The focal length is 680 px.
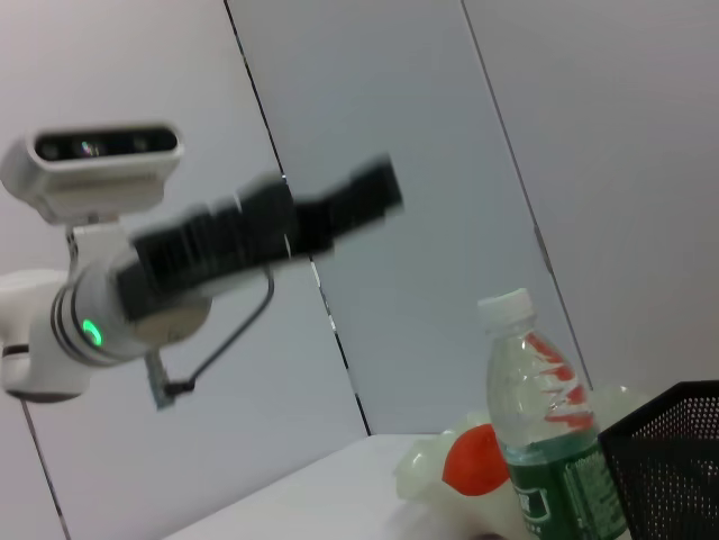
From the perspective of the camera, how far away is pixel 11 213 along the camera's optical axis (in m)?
0.803

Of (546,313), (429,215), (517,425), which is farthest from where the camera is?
(429,215)

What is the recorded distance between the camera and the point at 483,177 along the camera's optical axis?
2.281 ft

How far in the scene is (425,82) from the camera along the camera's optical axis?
2.386ft

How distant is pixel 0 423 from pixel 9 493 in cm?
7.7

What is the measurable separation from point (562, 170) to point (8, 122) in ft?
2.109

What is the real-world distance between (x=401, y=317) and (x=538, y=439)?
475 mm

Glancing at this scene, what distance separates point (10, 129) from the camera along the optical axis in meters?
0.819

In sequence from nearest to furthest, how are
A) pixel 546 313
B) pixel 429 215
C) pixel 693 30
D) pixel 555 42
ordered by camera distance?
pixel 693 30 < pixel 555 42 < pixel 546 313 < pixel 429 215

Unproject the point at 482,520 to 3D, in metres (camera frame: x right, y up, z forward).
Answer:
(0.081, -0.173, 0.478)

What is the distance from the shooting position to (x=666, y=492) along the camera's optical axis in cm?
29.8

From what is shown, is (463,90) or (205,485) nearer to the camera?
(463,90)

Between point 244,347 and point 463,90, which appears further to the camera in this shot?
point 244,347

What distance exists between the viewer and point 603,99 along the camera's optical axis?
0.573 m

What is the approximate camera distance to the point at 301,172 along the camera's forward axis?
0.950 meters

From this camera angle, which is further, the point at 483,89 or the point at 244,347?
the point at 244,347

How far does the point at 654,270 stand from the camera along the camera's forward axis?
577mm

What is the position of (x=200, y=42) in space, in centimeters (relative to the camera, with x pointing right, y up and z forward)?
(-23.3, 32.1, 95.9)

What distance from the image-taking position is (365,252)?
2.891ft

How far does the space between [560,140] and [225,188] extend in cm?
48.9

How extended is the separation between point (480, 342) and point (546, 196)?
0.196 m

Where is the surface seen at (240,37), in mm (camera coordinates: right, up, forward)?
(-180, 335, 980)

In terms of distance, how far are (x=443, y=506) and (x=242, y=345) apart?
0.477m
